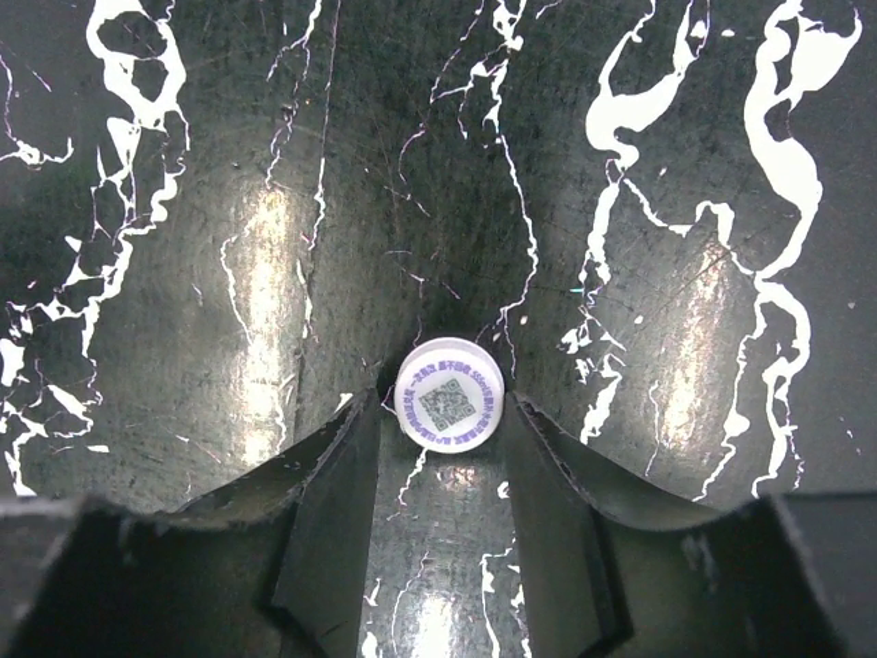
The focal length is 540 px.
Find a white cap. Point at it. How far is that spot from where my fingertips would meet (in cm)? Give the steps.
Where the fingertips would meet: pixel (437, 404), depth ≈ 14.9 cm
White cap: pixel (448, 383), depth ≈ 13.9 cm
Forward = object depth - fingertip depth = 13.9 - 14.9 = -1.0 cm
Right of the fingertips ≈ 0.3 cm
Down from the fingertips ≈ -0.7 cm
Distance = √(forward² + right² + down²) = √((-1.0)² + 0.3² + (-0.7)²) = 1.3 cm
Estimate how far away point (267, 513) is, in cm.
7.1
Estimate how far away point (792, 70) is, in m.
0.134
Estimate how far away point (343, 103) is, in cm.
13.9
